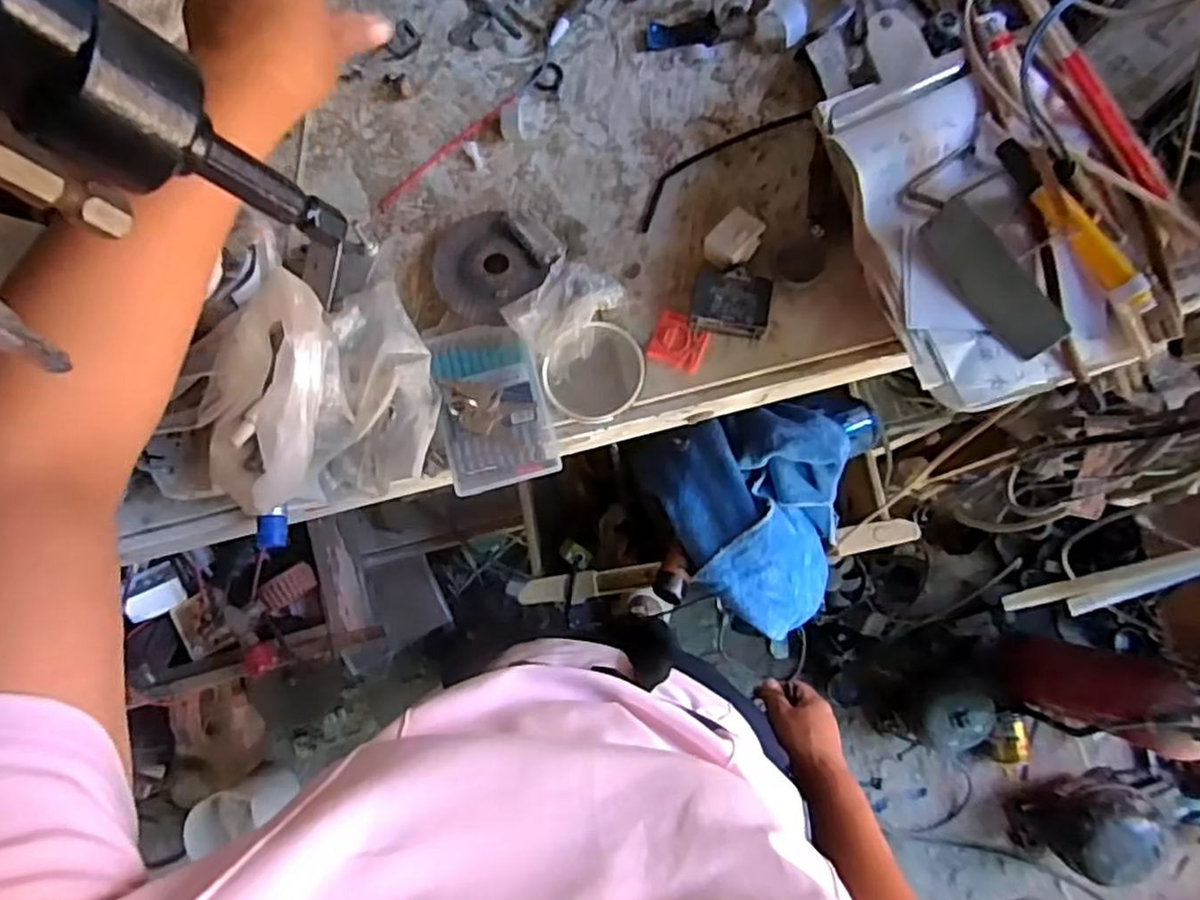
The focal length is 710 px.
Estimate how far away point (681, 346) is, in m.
0.450
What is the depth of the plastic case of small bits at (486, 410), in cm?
45.3
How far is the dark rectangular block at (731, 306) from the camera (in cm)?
44.2
